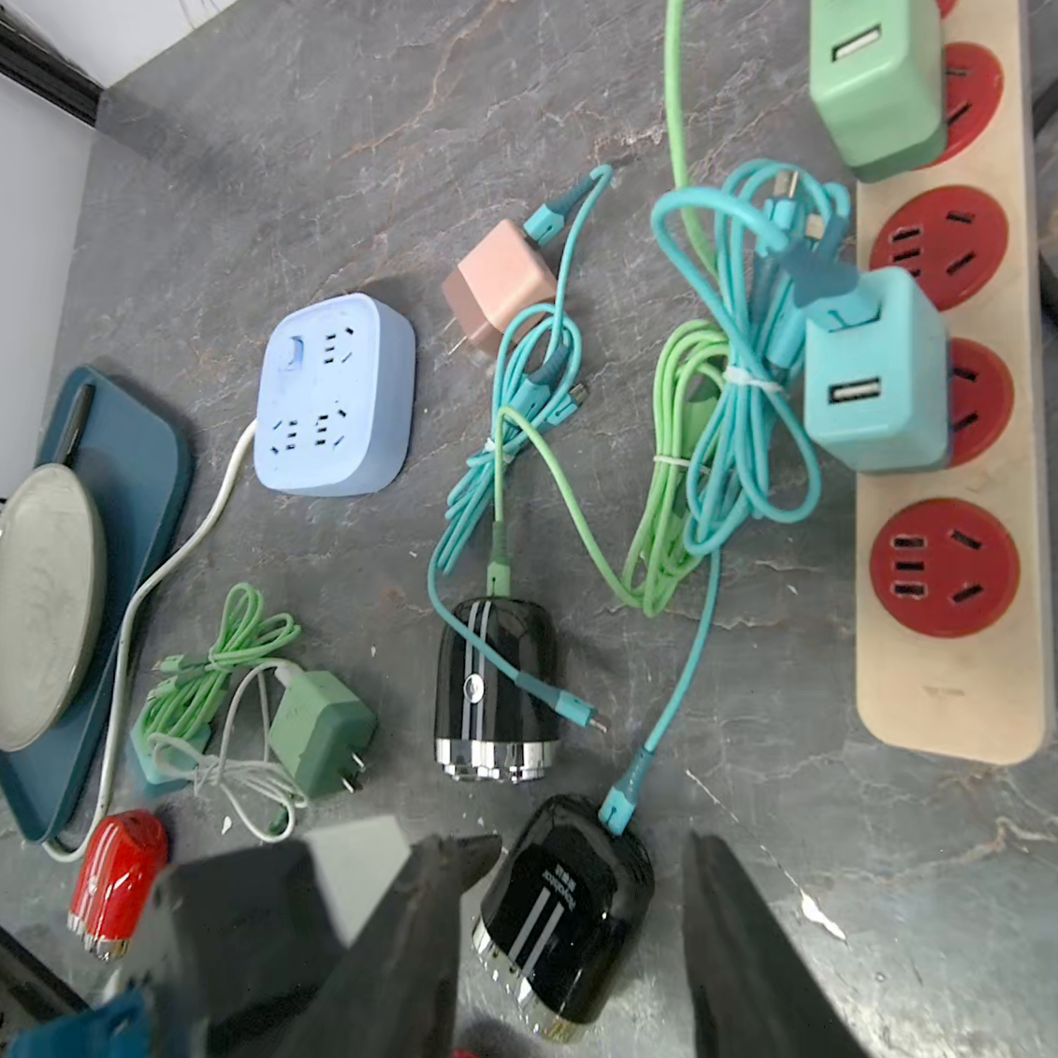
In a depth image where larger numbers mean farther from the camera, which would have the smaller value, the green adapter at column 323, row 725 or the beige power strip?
The beige power strip.
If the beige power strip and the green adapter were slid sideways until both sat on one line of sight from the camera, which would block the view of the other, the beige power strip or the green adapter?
The beige power strip.
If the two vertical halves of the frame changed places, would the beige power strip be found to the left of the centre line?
Yes.
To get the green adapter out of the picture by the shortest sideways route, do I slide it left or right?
Left.
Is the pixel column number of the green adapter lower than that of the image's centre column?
Yes.
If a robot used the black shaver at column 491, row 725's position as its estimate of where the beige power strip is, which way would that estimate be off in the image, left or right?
Left.
